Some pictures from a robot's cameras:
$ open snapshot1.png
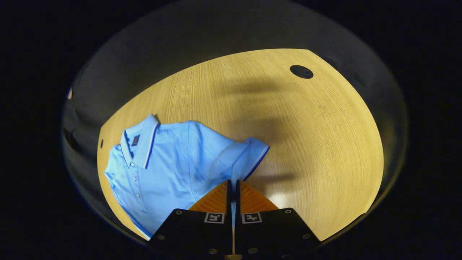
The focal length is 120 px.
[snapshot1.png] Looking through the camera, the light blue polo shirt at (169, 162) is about 164 mm away.
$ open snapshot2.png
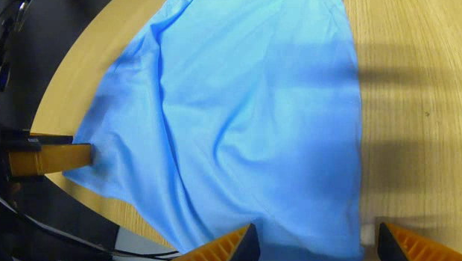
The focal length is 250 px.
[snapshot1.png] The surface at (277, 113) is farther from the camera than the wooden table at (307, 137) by 23 mm.
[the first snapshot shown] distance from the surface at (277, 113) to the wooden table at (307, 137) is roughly 60 mm
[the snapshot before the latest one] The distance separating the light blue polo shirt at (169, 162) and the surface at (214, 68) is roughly 245 mm.
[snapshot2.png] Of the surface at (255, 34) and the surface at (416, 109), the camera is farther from the surface at (255, 34).
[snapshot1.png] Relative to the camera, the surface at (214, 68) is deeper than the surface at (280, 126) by 79 mm.
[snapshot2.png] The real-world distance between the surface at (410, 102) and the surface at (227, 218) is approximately 160 mm.
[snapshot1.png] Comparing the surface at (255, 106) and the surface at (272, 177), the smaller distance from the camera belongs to the surface at (272, 177).
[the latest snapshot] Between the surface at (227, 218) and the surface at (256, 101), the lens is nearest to the surface at (227, 218).
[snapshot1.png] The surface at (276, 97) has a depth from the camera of 170 mm.
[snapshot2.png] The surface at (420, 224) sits 99 mm from the camera.
